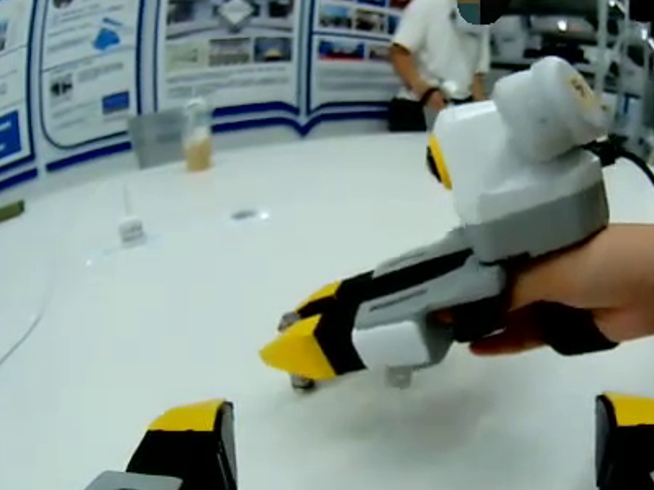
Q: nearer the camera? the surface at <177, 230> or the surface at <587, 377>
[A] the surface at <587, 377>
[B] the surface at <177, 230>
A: [A] the surface at <587, 377>
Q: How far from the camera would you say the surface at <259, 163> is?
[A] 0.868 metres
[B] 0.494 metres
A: [A] 0.868 metres
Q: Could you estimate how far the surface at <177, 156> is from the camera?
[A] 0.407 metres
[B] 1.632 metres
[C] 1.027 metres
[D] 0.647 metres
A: [B] 1.632 metres
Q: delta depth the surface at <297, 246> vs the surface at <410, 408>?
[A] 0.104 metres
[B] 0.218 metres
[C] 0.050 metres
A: [B] 0.218 metres
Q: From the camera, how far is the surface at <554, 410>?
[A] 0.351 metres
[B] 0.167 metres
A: [B] 0.167 metres
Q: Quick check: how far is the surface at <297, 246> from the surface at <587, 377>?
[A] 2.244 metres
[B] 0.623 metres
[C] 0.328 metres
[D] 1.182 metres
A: [C] 0.328 metres
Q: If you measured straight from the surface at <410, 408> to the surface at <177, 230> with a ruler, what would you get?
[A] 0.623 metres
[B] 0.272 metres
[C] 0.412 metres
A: [C] 0.412 metres
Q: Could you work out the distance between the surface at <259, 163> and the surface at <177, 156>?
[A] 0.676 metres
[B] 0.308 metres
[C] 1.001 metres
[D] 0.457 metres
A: [C] 1.001 metres
